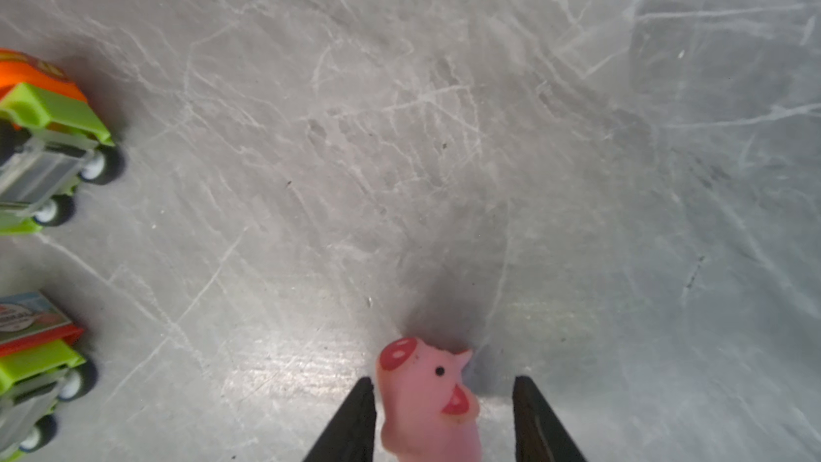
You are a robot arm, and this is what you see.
The hand-frame displacement from the fingertips to the pink pig at column 430, row 430 is 0 centimeters to the left, 1 centimeter down and 0 centimeters back.
